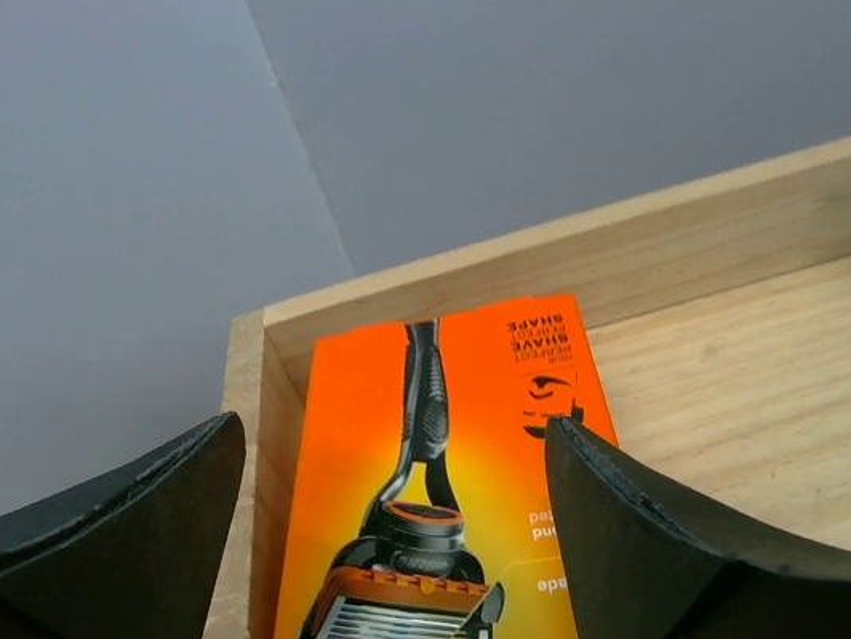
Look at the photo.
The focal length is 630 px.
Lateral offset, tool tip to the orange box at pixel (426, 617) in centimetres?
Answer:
right by 0.8 cm
